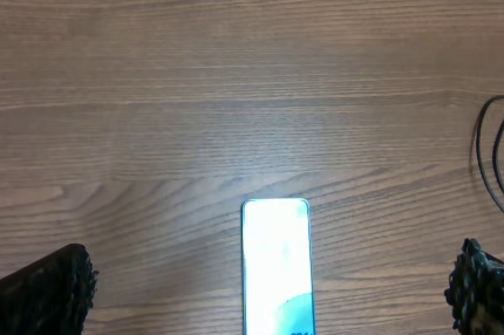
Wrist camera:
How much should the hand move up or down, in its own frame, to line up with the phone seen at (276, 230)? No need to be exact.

Down 21 cm.

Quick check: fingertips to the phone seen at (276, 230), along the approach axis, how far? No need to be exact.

26 cm.

